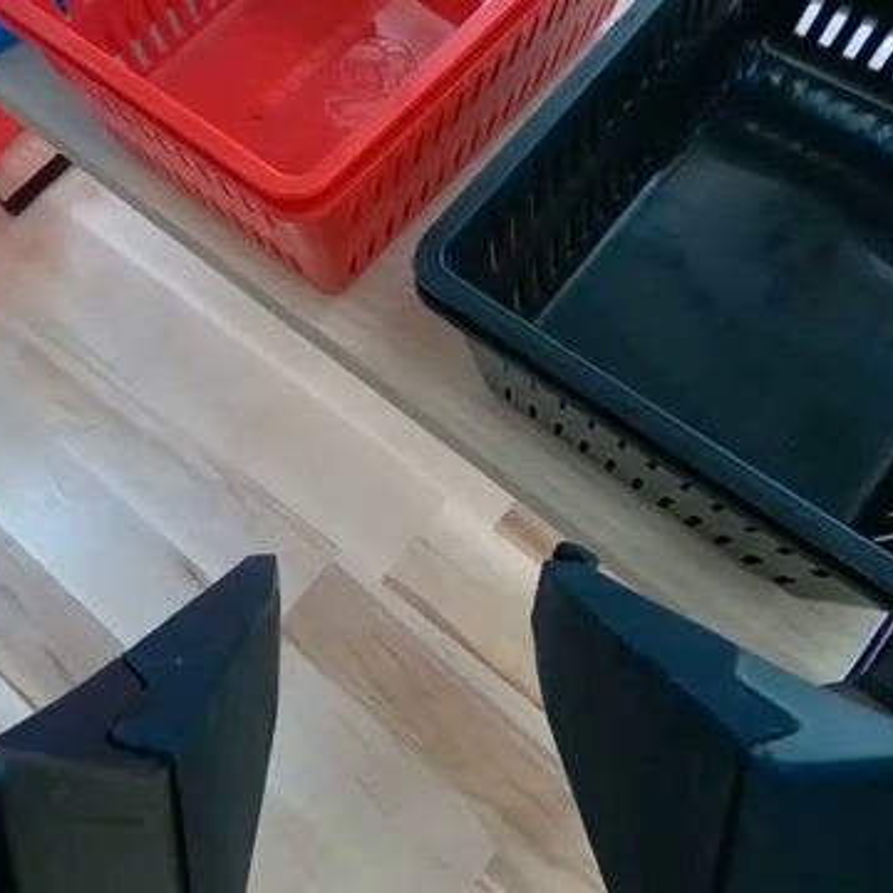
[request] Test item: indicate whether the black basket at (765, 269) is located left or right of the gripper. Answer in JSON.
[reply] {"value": "right"}
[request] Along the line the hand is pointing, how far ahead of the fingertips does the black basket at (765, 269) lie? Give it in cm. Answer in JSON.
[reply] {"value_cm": 10.5}
